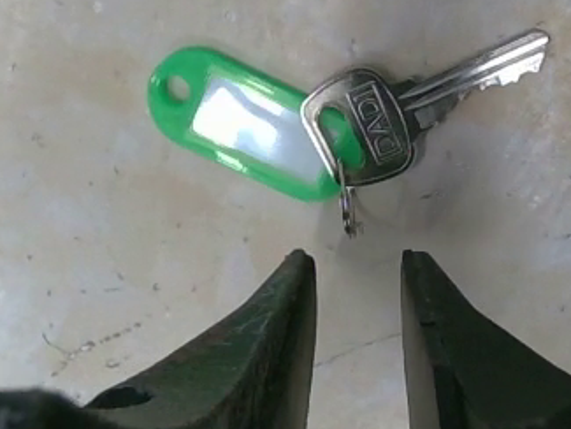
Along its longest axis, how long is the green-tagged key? Roughly 40 millimeters
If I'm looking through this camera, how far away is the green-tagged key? Roughly 150 millimeters
